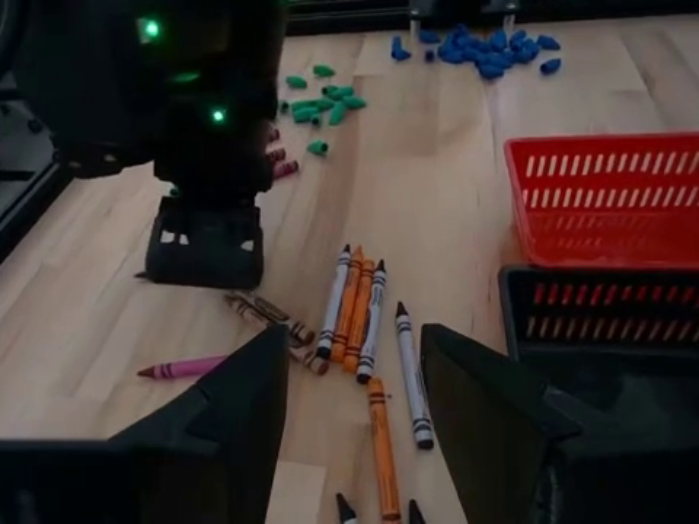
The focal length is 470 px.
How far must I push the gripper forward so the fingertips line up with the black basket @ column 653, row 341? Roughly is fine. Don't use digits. One hundred twenty-seven millimetres
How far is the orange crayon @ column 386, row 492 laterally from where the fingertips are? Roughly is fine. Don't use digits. Twenty-one millimetres to the right
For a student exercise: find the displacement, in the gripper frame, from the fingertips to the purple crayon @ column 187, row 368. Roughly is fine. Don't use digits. Ninety-two millimetres to the left / one hundred millimetres down / one hundred fifty millimetres forward
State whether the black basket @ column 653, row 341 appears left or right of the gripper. Right
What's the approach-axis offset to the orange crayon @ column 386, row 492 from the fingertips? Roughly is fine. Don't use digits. Seventy-five millimetres
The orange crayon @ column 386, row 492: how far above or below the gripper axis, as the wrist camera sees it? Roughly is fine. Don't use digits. One hundred twenty millimetres down
